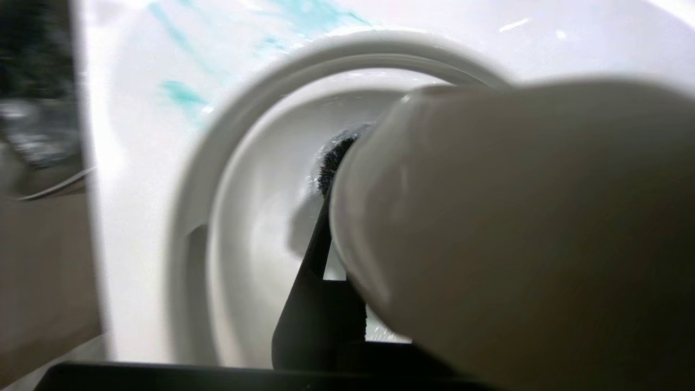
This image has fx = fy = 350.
Operator: From the viewpoint of this shot, is the surface at 135,316 under 200 mm away?
Robot: nope
Operator: From the viewpoint of this shot, is the surface at 41,210 under 830 mm away?
Robot: yep
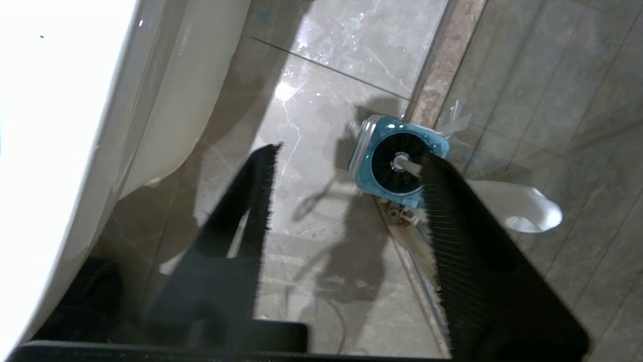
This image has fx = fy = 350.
Operator: From the viewpoint of this shot, is the surface at 514,61 under 1000 mm away?
Robot: yep
Operator: From the viewpoint of this shot, is the surface at 137,272 under 400 mm away?
Robot: nope
